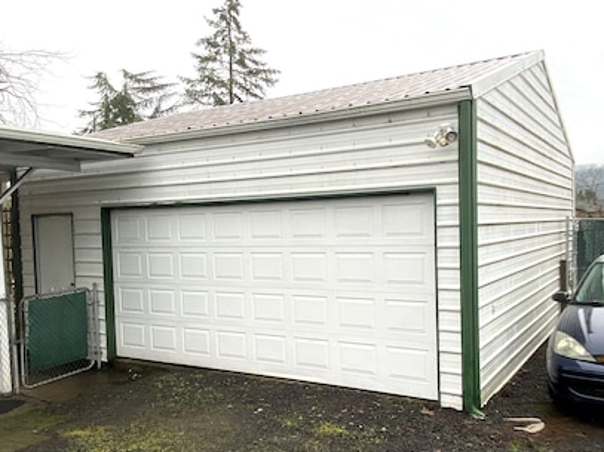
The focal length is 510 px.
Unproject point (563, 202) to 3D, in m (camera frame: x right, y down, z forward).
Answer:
(5.34, -0.49, 10.11)

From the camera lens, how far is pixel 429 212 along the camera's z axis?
5.11 meters

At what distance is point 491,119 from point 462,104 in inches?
31.4

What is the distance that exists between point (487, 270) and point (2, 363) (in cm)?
573

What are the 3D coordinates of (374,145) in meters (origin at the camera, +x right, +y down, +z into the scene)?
(0.76, -0.82, 5.28)

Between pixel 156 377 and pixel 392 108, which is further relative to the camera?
pixel 156 377

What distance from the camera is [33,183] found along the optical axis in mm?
8156

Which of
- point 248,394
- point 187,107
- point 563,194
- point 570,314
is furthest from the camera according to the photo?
point 187,107

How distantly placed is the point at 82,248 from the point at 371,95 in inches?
187

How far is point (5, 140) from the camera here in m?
5.54

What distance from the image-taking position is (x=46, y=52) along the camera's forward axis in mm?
13029

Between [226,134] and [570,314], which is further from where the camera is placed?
[226,134]

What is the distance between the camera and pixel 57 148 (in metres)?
6.24

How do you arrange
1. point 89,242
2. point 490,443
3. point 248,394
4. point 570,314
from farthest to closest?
point 89,242 > point 248,394 > point 570,314 > point 490,443

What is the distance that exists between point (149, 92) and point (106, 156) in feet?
71.8

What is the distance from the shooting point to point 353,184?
5433 millimetres

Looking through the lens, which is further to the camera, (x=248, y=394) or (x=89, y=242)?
(x=89, y=242)

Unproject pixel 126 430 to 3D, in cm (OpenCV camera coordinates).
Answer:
(-165, 194, 483)

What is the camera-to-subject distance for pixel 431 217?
16.7ft

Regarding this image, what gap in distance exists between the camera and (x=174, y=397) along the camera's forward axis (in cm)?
573

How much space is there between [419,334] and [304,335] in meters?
1.42

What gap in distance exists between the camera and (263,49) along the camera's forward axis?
24.6 metres

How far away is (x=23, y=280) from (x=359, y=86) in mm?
6151
